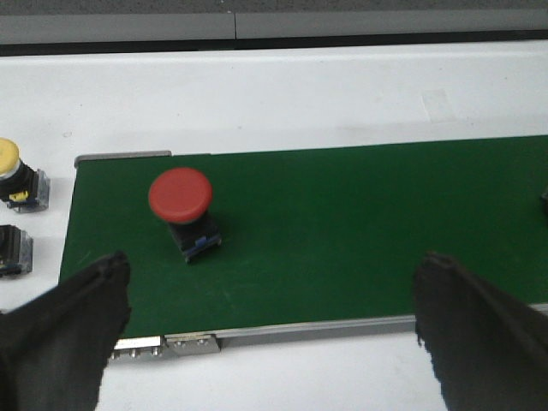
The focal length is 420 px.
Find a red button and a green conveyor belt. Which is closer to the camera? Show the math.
Red button: at (181, 193), depth ≈ 25.8 cm
Green conveyor belt: at (328, 229), depth ≈ 32.7 cm
Compare the depths: 25.8 < 32.7
Closer to the camera: red button
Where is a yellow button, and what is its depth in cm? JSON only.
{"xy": [8, 147], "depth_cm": 34.4}
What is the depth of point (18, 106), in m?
0.454
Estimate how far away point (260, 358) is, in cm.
34.5
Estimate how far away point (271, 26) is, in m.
0.492
